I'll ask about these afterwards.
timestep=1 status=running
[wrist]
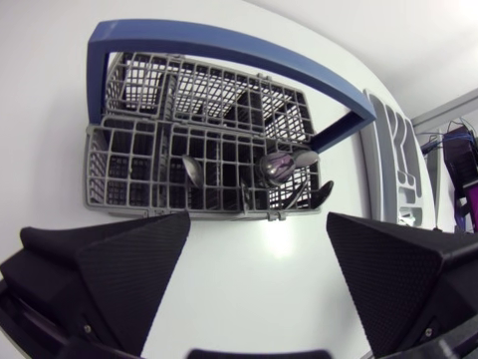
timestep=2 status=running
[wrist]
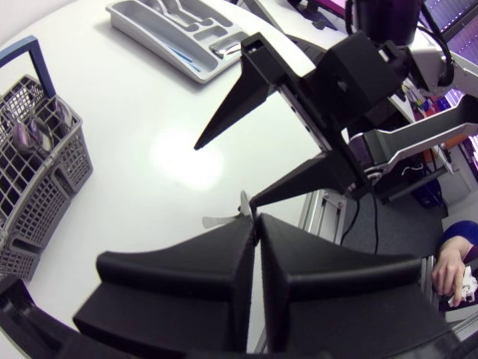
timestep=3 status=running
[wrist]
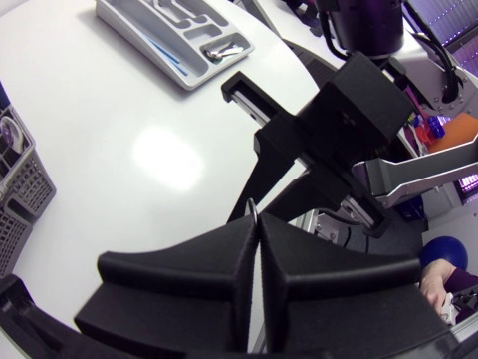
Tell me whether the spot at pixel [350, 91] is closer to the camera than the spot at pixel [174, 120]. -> Yes.
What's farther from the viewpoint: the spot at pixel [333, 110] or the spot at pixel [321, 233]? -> The spot at pixel [321, 233].
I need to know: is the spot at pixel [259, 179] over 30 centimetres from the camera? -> No.
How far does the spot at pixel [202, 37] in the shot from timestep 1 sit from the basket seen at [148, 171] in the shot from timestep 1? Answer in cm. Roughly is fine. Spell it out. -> Eleven centimetres.
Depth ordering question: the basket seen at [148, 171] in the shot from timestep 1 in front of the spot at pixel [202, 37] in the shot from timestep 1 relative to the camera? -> No.
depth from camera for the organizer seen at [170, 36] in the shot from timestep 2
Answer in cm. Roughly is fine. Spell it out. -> Forty-five centimetres.
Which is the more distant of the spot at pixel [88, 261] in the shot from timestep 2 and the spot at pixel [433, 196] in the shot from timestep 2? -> The spot at pixel [433, 196] in the shot from timestep 2.
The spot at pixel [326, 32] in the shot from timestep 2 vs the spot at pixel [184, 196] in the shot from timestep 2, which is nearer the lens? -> The spot at pixel [184, 196] in the shot from timestep 2.
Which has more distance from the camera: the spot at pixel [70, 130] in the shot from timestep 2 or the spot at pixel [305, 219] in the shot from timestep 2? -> The spot at pixel [305, 219] in the shot from timestep 2.
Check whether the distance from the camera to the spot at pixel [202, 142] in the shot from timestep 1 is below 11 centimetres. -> No.
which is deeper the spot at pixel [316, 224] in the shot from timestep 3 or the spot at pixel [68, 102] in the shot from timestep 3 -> The spot at pixel [316, 224] in the shot from timestep 3.
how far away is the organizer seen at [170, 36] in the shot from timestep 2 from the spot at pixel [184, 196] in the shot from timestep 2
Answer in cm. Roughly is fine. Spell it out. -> Thirty-nine centimetres.
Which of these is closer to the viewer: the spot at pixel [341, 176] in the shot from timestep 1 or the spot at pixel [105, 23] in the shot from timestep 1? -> The spot at pixel [105, 23] in the shot from timestep 1.
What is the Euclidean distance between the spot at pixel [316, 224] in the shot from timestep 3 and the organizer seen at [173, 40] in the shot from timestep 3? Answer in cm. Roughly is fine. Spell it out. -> Forty-six centimetres.
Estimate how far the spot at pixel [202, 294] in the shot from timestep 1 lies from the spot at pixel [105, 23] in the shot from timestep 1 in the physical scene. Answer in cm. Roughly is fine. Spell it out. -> Twenty-nine centimetres.
